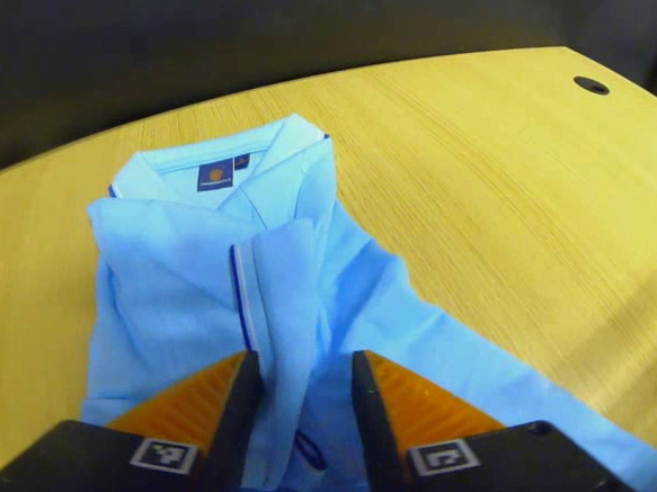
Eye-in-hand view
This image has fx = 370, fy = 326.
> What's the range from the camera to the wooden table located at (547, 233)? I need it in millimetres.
Roughly 177 millimetres.
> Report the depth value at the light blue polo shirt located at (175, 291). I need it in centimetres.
The camera is 15.5 centimetres from the light blue polo shirt located at (175, 291).
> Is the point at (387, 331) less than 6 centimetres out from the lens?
nope
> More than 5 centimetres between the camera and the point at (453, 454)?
yep
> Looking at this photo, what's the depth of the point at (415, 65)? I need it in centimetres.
31.4 centimetres.
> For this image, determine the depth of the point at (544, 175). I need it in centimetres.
About 20.9 centimetres from the camera.
